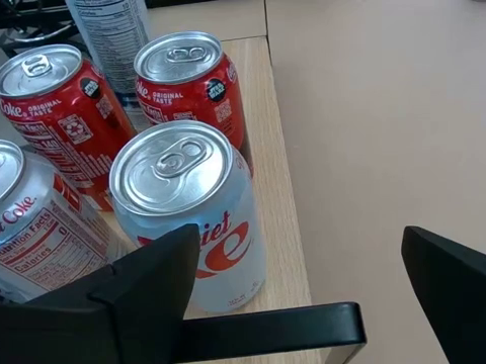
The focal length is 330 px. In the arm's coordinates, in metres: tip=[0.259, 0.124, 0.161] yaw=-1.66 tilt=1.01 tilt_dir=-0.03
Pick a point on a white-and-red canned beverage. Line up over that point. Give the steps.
White-and-red canned beverage: pixel (30, 239)
Going straight down, the gripper lands at: (306, 344)
Gap right in the image ≈ -0.134 m
Gap up in the image ≈ 0.024 m
Image right, in the arm's axes = (cos(yaw), sin(yaw)) = (cos(-1.66), sin(-1.66)) = (-0.089, -0.996)
Image up, in the arm's axes = (-sin(yaw), cos(yaw)) = (0.996, -0.089)
Move = gap right · image right + gap up · image up = -0.134 · (-0.089, -0.996) + 0.024 · (0.996, -0.089) = (0.036, 0.131) m
Goal = tip + move = (0.259, 0.124) + (0.036, 0.131) = (0.295, 0.255) m
Length of the move = √(0.036² + 0.131²) = 0.136 m
Lined up before moving (within 0.02 m)? 0.136 ≥ 0.02, so no
